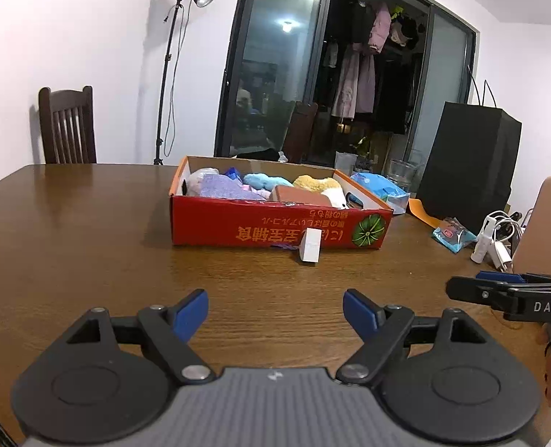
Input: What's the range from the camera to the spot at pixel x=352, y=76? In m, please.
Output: 2.765
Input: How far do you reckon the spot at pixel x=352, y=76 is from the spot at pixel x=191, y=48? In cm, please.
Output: 201.5
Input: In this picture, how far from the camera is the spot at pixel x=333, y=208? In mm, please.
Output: 364
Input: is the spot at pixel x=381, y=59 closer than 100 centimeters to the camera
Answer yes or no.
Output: No
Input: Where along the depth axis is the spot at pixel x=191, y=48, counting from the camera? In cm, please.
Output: 148.6
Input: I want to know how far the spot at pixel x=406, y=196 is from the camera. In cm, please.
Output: 58.4
